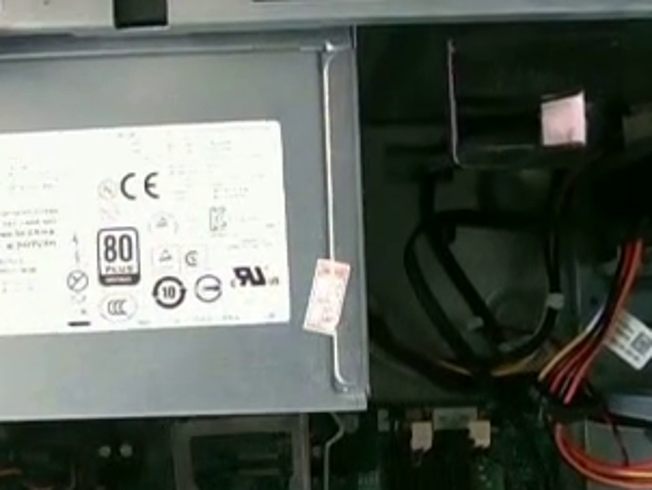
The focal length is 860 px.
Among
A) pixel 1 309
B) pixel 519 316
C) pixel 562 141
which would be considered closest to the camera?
pixel 1 309

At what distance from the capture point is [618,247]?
0.301 m

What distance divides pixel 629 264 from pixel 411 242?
0.077 m

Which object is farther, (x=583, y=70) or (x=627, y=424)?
(x=627, y=424)

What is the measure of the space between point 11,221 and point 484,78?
0.105m

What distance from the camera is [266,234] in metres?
0.180

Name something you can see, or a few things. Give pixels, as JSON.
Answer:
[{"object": "wires", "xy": [581, 363]}]

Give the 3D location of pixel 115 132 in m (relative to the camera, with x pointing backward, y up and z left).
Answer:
(-0.179, 0.024, 0.045)

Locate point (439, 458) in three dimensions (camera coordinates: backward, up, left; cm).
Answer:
(-30.9, -7.7, -4.1)

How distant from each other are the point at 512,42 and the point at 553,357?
0.524 ft

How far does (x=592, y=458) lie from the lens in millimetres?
296

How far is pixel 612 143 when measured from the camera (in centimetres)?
32.5

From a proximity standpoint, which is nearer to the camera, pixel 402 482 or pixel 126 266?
pixel 126 266

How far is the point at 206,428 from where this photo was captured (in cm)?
30.8

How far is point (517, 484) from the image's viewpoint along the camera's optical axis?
1.035 ft

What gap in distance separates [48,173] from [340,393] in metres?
0.077

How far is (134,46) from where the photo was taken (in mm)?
181

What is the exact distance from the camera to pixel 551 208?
13.08 inches
